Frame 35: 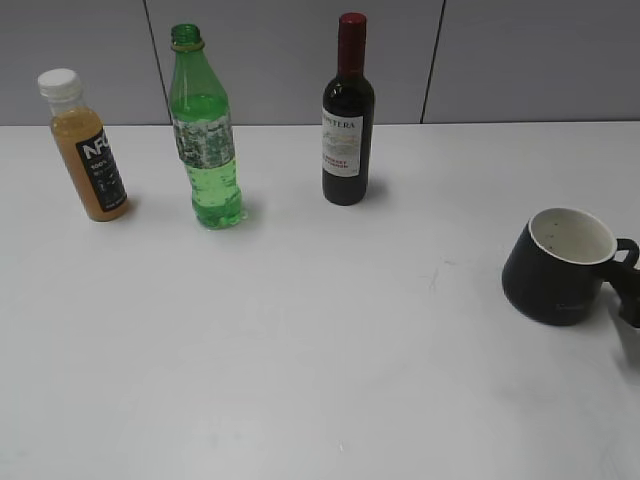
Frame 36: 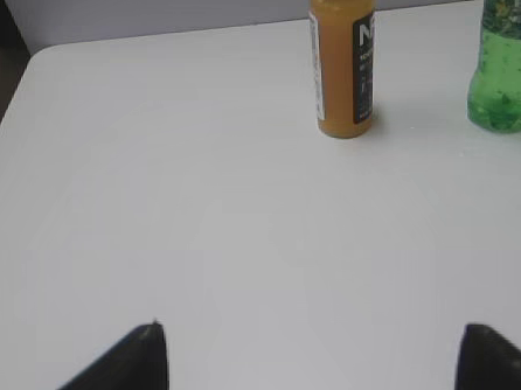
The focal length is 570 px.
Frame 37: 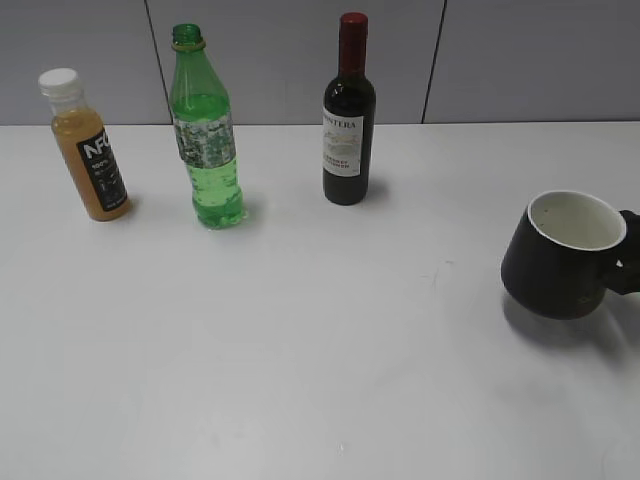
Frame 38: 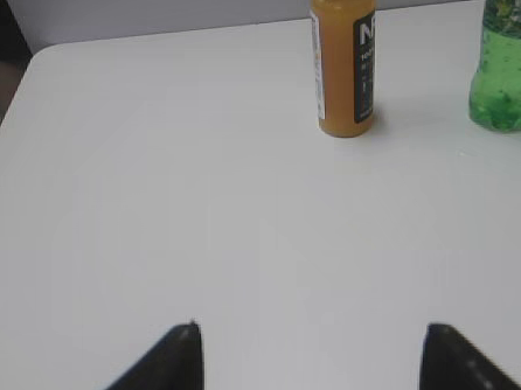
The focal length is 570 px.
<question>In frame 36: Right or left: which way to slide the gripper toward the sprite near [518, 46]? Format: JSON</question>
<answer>{"result": "right"}</answer>
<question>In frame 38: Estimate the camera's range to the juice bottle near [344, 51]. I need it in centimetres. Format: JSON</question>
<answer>{"result_cm": 42}</answer>
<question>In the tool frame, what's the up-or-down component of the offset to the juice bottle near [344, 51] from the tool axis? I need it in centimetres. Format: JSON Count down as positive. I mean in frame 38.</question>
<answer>{"down_cm": -4}</answer>
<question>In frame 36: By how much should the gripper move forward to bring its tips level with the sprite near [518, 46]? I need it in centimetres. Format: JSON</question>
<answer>{"result_cm": 33}</answer>
